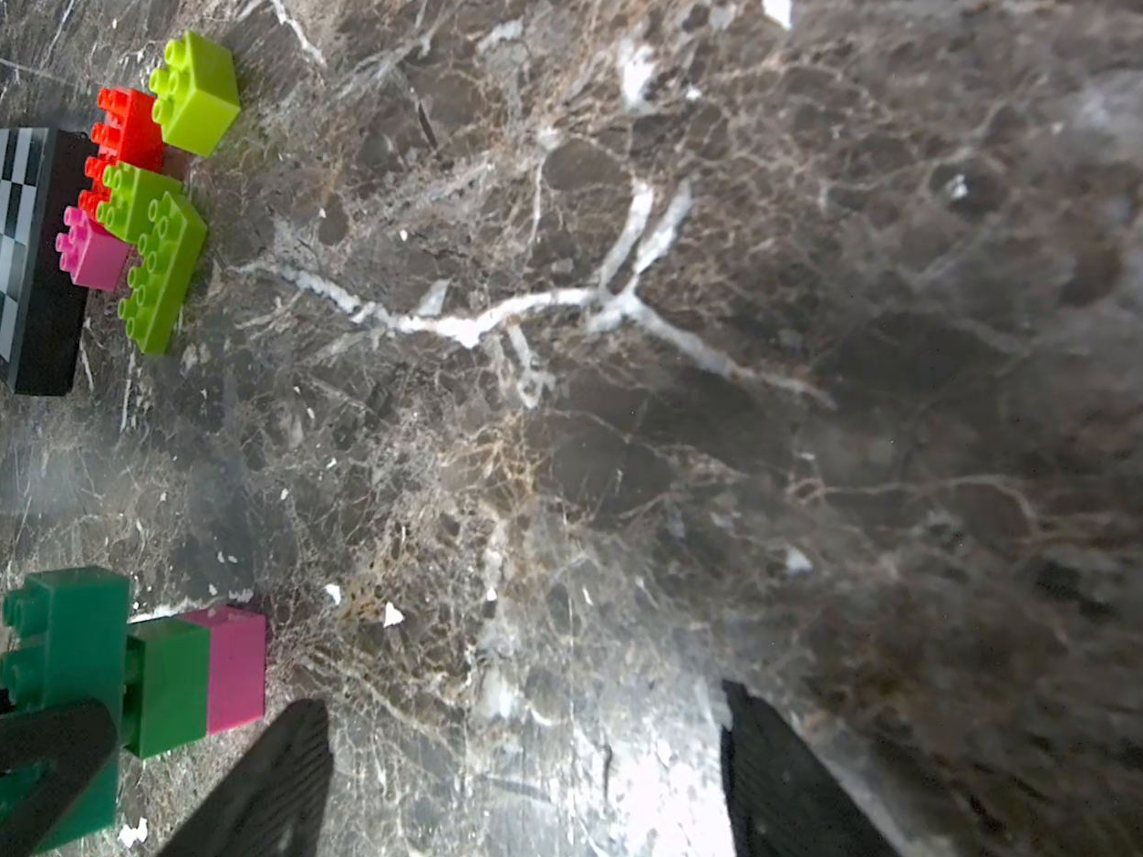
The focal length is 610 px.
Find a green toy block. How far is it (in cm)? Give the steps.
Position in the image: (195, 110)
Edge pixels: (171, 145), (218, 45)
Apparent size = √((218 - 171)² + (145 - 45)²) = 110 px
True size ≈ 4.4 cm
Distance = focal length × true size / apparent size = 610 × 4.4 / 110 = 24.4 cm
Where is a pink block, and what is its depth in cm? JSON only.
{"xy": [238, 627], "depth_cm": 20.5}
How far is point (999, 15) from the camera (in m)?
0.096
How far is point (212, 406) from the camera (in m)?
0.253
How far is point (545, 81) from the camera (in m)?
0.154
